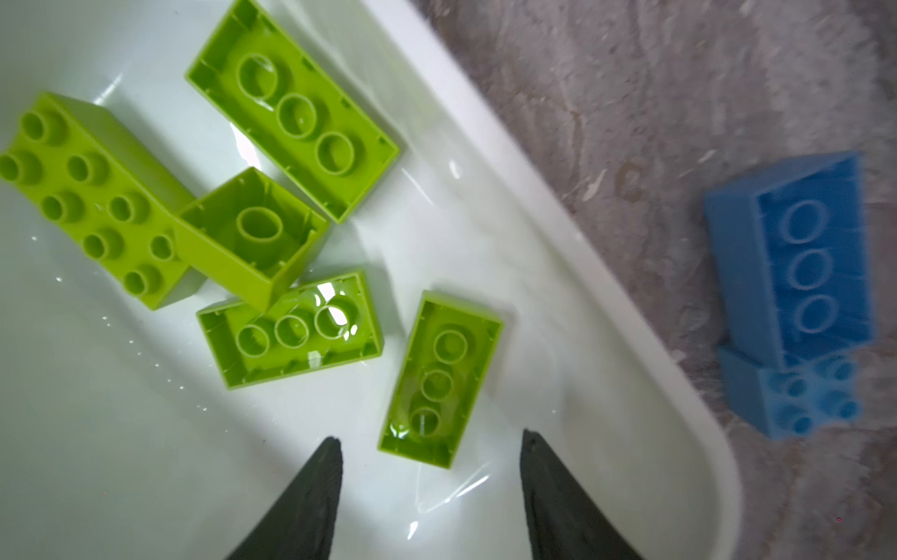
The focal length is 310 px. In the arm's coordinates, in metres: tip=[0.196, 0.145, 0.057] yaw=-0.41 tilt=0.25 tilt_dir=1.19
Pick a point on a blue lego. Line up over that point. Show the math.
Blue lego: pixel (786, 222)
Going straight down, the gripper lands at: (424, 389)
Error right in the image ~ 0.118 m
Error up in the image ~ 0.063 m
Image right, in the arm's axes = (cos(yaw), sin(yaw)) = (cos(-0.41), sin(-0.41)) = (0.917, -0.399)
Image up, in the arm's axes = (-sin(yaw), cos(yaw)) = (0.399, 0.917)
Move = error right * image right + error up * image up = 0.118 * (0.917, -0.399) + 0.063 * (0.399, 0.917) = (0.133, 0.011) m
New position = tip + move = (0.196, 0.145) + (0.133, 0.011) = (0.329, 0.156) m
Length of the move = sqrt(0.133**2 + 0.011**2) = 0.133 m
Lined up before the move (within 0.02 m)? 0.133 >= 0.02, so no
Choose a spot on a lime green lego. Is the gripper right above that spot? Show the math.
Lime green lego: pixel (253, 73)
Going straight down, the gripper lands at: (424, 389)
Error right in the image ~ -0.056 m
Error up in the image ~ 0.109 m
Image right, in the arm's axes = (cos(yaw), sin(yaw)) = (cos(-0.41), sin(-0.41)) = (0.917, -0.399)
Image up, in the arm's axes = (-sin(yaw), cos(yaw)) = (0.399, 0.917)
Move = error right * image right + error up * image up = -0.056 * (0.917, -0.399) + 0.109 * (0.399, 0.917) = (-0.008, 0.122) m
New position = tip + move = (0.196, 0.145) + (-0.008, 0.122) = (0.188, 0.267) m
Length of the move = sqrt((-0.008)**2 + 0.122**2) = 0.122 m
Lined up (within 0.02 m)? 0.122 >= 0.02, so no
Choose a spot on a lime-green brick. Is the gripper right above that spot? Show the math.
Lime-green brick: pixel (456, 333)
Going straight down, the gripper lands at: (424, 389)
Error right in the image ~ 0.012 m
Error up in the image ~ 0.022 m
Image right, in the arm's axes = (cos(yaw), sin(yaw)) = (cos(-0.41), sin(-0.41)) = (0.917, -0.399)
Image up, in the arm's axes = (-sin(yaw), cos(yaw)) = (0.399, 0.917)
Move = error right * image right + error up * image up = 0.012 * (0.917, -0.399) + 0.022 * (0.399, 0.917) = (0.020, 0.015) m
New position = tip + move = (0.196, 0.145) + (0.020, 0.015) = (0.216, 0.160) m
Length of the move = sqrt(0.020**2 + 0.015**2) = 0.025 m
Lined up (within 0.02 m)? 0.025 >= 0.02, so no
